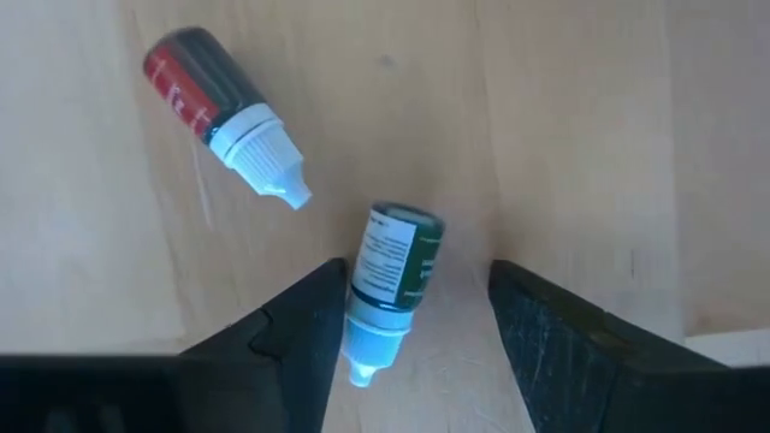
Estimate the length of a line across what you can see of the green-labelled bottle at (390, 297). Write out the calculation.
Real size ≈ 1.6 cm
Edges: (352, 287), (417, 305)
Size in pixels = √((417 - 352)² + (305 - 287)²) = 67 px
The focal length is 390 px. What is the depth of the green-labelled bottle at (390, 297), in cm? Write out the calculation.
Distance from the camera = focal length · real size / size in pixels = 390 · 1.6 / 67 = 9.3 cm
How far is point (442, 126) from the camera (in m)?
0.103
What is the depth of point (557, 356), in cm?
7.3
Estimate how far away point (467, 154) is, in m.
0.103
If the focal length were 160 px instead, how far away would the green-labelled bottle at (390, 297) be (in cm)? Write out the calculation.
Distance from the camera = focal length · real size / size in pixels = 160 · 1.6 / 67 = 3.8 cm
